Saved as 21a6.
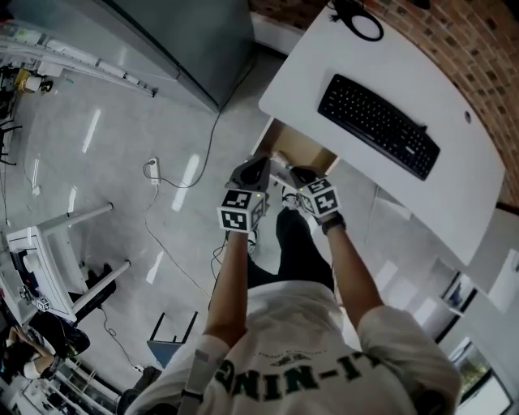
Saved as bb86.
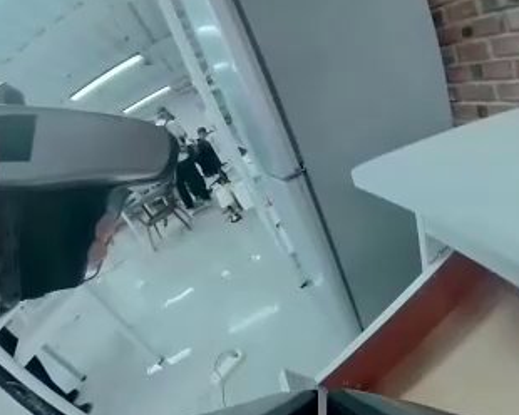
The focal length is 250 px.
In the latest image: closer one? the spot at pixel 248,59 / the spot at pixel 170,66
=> the spot at pixel 248,59
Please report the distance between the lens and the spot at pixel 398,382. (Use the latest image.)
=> It's roughly 0.238 meters from the lens.
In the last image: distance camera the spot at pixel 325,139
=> Close to 0.559 meters.
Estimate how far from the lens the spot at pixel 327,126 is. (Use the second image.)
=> Around 0.552 meters.
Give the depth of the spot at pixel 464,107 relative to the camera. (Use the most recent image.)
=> Roughly 0.586 meters.
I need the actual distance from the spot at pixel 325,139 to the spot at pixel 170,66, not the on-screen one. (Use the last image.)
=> 4.548 meters or so.
